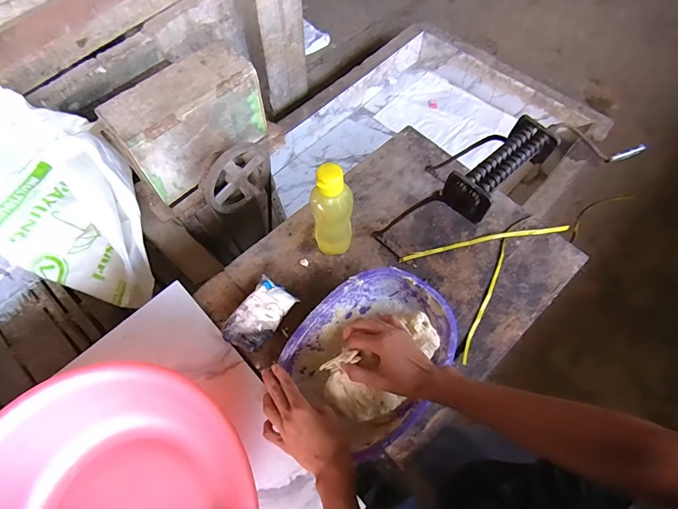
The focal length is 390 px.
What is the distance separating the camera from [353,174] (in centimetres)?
87.2

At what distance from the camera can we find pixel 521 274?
2.424ft

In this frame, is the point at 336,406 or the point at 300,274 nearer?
the point at 336,406

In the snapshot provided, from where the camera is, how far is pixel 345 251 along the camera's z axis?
0.77 meters

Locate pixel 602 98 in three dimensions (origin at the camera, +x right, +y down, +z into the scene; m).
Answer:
(1.444, -0.857, 2.132)

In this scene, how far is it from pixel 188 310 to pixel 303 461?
1.103 feet

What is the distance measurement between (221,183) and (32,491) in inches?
28.03

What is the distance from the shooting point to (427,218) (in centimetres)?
80.4

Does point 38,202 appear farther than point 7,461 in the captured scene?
Yes

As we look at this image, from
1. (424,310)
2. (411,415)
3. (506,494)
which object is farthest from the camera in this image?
(424,310)

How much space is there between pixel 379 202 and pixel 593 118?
1.57 metres

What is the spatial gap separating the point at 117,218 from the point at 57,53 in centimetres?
77.4

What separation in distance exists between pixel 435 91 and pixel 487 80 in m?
0.27

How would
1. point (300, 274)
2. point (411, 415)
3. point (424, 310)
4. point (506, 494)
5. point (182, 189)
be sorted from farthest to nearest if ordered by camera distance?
point (182, 189) → point (300, 274) → point (424, 310) → point (411, 415) → point (506, 494)

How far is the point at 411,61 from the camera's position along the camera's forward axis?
2159 mm

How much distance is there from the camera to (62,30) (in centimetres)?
130.3

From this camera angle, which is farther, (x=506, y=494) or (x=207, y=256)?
(x=207, y=256)

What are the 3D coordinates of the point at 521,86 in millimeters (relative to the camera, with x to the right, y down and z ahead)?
(908, -832, 1929)

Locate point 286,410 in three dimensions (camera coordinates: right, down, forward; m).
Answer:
(-0.072, 0.214, 0.535)

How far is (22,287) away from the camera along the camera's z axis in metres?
1.14

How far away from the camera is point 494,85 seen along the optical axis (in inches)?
79.35

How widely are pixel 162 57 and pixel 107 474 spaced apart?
4.848ft

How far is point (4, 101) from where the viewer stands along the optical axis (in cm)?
113.3
